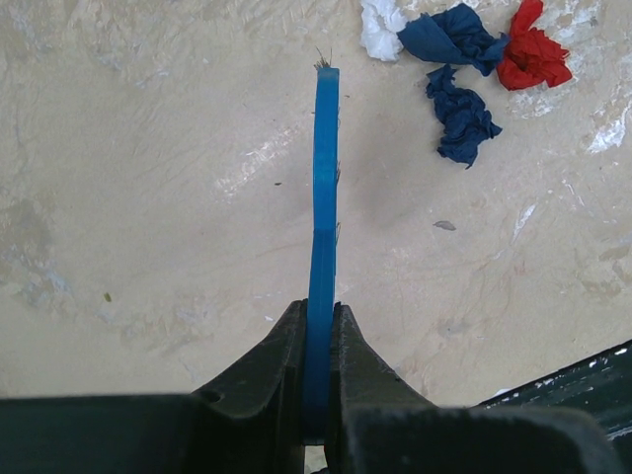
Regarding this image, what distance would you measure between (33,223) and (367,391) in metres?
0.344

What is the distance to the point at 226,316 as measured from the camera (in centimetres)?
33.1

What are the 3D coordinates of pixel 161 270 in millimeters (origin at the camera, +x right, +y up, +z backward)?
(-116, -25, -328)

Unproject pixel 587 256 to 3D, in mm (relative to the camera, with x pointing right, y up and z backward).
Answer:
(181, -13, -270)

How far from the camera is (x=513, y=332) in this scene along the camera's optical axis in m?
0.296

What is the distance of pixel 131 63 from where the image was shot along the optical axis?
0.282m

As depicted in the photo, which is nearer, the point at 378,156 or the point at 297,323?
the point at 297,323

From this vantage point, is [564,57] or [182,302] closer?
[564,57]

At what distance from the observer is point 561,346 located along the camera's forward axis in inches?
11.54

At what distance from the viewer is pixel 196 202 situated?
30.6 cm

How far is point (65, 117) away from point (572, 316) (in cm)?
37.8

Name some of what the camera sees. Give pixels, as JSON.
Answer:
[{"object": "thin blue brush", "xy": [324, 178]}]

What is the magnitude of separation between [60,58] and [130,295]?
0.173 meters

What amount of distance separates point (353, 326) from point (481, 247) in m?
0.193

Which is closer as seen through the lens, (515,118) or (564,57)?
(564,57)

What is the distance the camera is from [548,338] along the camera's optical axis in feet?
0.960

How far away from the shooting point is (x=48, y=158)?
314 mm

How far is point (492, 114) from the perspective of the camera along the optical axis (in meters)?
0.254
